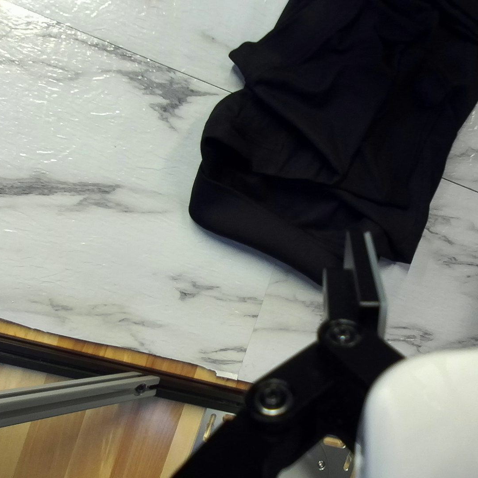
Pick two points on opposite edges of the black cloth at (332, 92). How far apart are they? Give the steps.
True size ~ 24.1 cm
Opposite edges: (239, 47), (449, 148)
Size in the image = sqrt((449 - 239)**2 + (148 - 47)**2) = 233 px
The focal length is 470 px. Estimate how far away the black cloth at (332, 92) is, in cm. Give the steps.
Distance from the camera = focal length * true size / size in the image = 470 * 24.1 / 233 = 48.6 cm
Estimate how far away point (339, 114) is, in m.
0.456
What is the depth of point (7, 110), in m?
0.408
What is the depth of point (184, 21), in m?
0.436
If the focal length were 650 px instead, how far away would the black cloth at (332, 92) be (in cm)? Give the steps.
Distance from the camera = focal length * true size / size in the image = 650 * 24.1 / 233 = 67.2 cm
